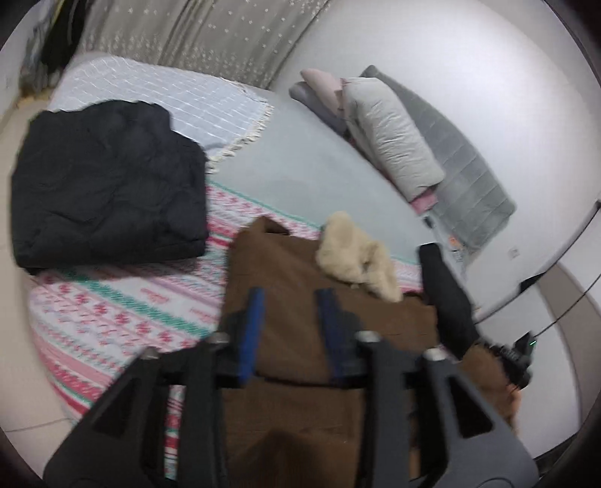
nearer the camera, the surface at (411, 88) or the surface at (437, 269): The surface at (437, 269)
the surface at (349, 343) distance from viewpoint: 7.6 centimetres
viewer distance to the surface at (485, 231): 131.2 centimetres
